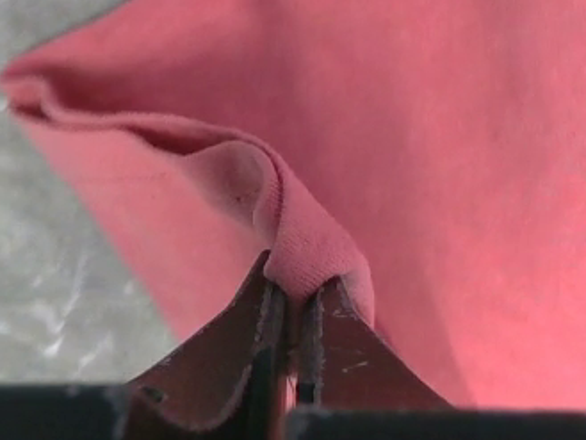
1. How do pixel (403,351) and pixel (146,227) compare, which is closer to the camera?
pixel (146,227)
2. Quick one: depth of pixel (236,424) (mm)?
62
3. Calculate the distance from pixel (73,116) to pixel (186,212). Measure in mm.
39
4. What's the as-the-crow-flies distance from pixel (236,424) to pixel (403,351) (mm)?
197
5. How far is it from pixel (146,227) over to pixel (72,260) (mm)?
29
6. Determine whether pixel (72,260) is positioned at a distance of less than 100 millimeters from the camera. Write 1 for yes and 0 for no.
0
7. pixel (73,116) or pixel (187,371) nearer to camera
pixel (187,371)
